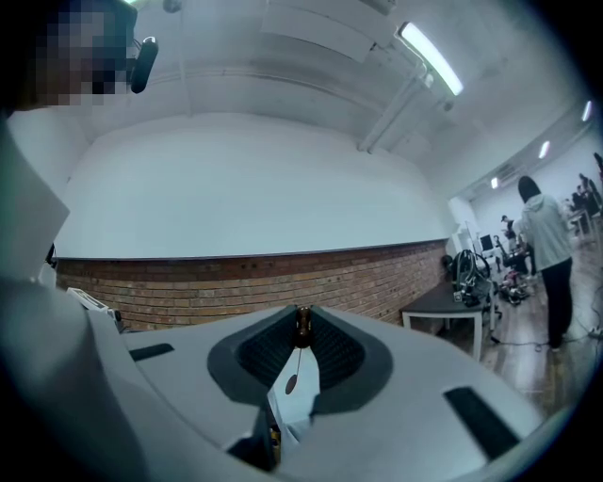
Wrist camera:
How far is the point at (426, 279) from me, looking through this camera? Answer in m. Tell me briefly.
Looks like 1.49 m.
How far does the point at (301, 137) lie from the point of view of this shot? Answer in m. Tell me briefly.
1.39 m, roughly.
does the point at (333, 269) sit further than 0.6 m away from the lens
Yep.
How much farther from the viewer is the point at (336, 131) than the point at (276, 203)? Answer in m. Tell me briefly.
By about 0.66 m.
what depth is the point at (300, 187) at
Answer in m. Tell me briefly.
Roughly 1.14 m from the viewpoint.
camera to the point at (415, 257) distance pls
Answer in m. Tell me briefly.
I'd estimate 1.53 m.
